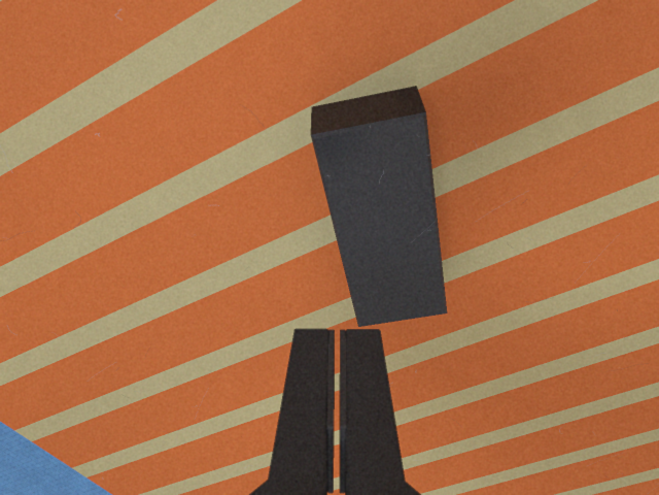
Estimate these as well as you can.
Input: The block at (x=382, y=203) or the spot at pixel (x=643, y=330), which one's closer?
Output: the block at (x=382, y=203)
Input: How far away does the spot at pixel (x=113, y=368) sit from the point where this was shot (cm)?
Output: about 23.5 centimetres
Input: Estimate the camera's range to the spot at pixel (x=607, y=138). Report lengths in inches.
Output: about 6.7 inches
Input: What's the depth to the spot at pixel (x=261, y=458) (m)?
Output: about 0.278 metres
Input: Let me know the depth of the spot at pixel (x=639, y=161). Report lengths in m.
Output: about 0.176 metres
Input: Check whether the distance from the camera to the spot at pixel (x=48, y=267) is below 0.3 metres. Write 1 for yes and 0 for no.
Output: 1
